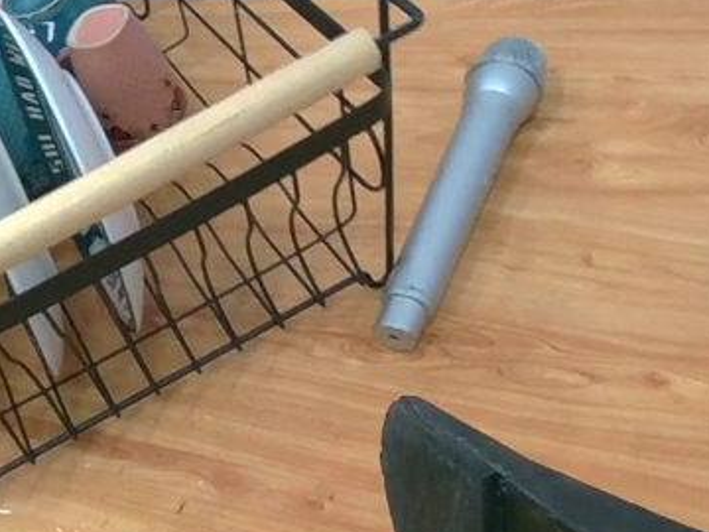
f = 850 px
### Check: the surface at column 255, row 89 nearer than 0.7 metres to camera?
Yep

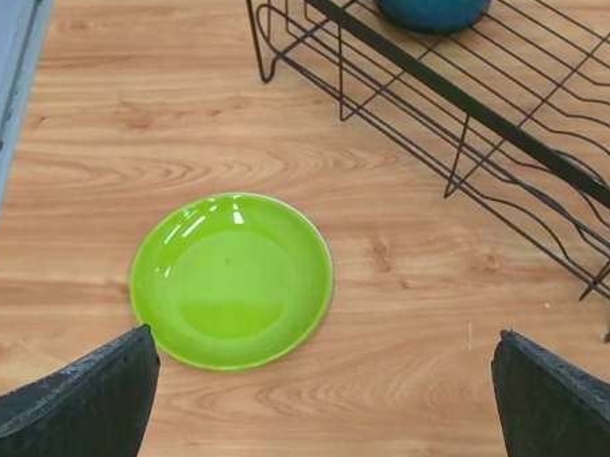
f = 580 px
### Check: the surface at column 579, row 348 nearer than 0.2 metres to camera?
Nope

